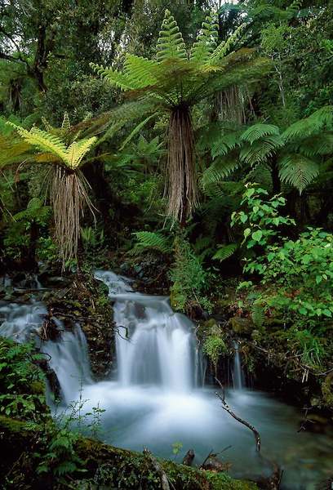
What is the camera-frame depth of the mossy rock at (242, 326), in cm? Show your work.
Edges: (229, 324), (253, 324)
Physical span across the view ≈ 30.0 cm
Apparent span = 253 − 229 = 24 px
Focal length ≈ 350 px
Distance from the camera = focal length × physical span / apparent span = 350 × 30.0 / 24 = 437.5 cm
